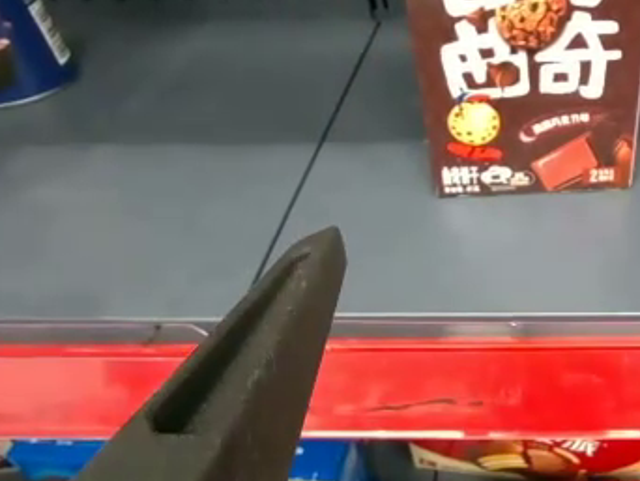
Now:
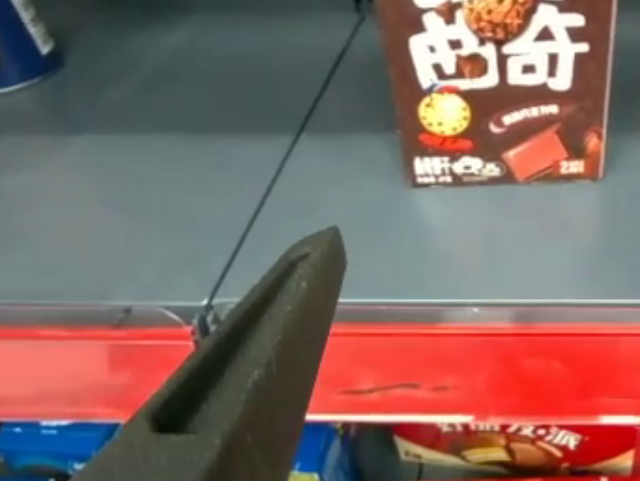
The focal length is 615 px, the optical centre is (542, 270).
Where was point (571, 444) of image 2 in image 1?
[589, 450]
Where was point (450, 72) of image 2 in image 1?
[480, 80]
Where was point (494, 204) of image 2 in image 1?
[523, 214]
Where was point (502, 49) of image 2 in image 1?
[534, 57]
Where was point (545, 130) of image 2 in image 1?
[575, 138]
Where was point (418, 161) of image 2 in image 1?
[446, 171]
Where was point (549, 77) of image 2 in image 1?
[581, 85]
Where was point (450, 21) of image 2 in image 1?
[482, 29]
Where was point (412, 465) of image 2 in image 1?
[427, 472]
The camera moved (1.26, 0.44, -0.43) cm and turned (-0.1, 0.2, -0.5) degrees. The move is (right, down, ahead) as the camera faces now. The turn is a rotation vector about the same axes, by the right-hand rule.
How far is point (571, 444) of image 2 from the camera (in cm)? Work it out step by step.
Match in image 1: (589, 450)
Lens distortion: small
With the camera's turn undone = (589, 450) rotated by (0.1, -0.2, 0.5) degrees = (585, 449)
Disparity in x = 585 − 571 = 14 px
Pixels from centre = 585 − 542 = 43 px
Depth = (focal length × move right − pixels from centre × move ahead) ÷ disparity = (615 × 1.26 − 43 × (-0.43)) ÷ 14 = (774.9 − (-18.49)) ÷ 14 = 793.39 ÷ 14 = 56.7 cm
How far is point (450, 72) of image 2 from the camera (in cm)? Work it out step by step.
Match in image 1: (480, 80)
Lens distortion: small
With the camera's turn undone = (480, 80) rotated by (0.1, -0.2, 0.5) degrees = (479, 78)
Disparity in x = 479 − 450 = 29 px
Pixels from centre = 479 − 542 = -63 px
Depth = (focal length × move right − pixels from centre × move ahead) ÷ disparity = (615 × 1.26 − (-63) × (-0.43)) ÷ 29 = (774.9 − 27.09) ÷ 29 = 747.81 ÷ 29 = 25.8 cm
